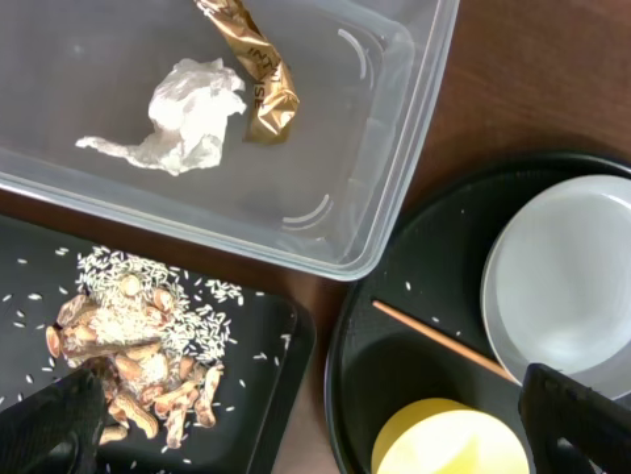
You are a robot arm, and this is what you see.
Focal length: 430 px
Operator question: is the brown-gold wrapper at (272, 111) to the gripper's left in this view? Answer yes or no.
Answer:
yes
Question for the scene: gripper goes 10 centimetres ahead in its facing direction — is the brown-gold wrapper at (272, 111) still beyond it? Answer yes or no.
Answer:
yes
What's the image-vertical offset of the brown-gold wrapper at (272, 111) from the gripper's line in the wrist camera? Roughly is fine. Write numbers in words.
Answer:
two centimetres up
